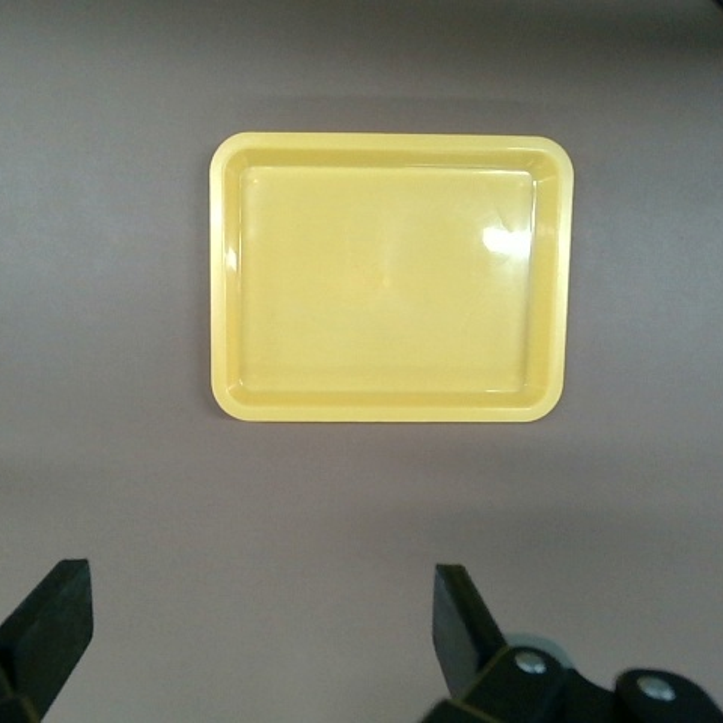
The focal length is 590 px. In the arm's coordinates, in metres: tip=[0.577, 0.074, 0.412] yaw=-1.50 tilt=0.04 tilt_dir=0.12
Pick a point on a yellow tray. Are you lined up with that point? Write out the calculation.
Yellow tray: at (387, 270)
Where the gripper would land: (292, 394)
Offset right in the picture ≈ 0.095 m
Offset up in the picture ≈ 0.121 m
Picture right, in the arm's axes = (cos(yaw), sin(yaw)) = (cos(-1.50), sin(-1.50)) = (0.071, -0.997)
Picture up, in the arm's axes = (-sin(yaw), cos(yaw)) = (0.997, 0.071)
Move = offset right × picture right + offset up × picture up = 0.095 × (0.071, -0.997) + 0.121 × (0.997, 0.071) = (0.127, -0.086) m
Goal = tip + move = (0.577, 0.074) + (0.127, -0.086) = (0.704, -0.012) m
Distance to move = √(0.127² + (-0.086)²) = 0.153 m
Lined up (within 0.02 m)? 0.153 ≥ 0.02, so no
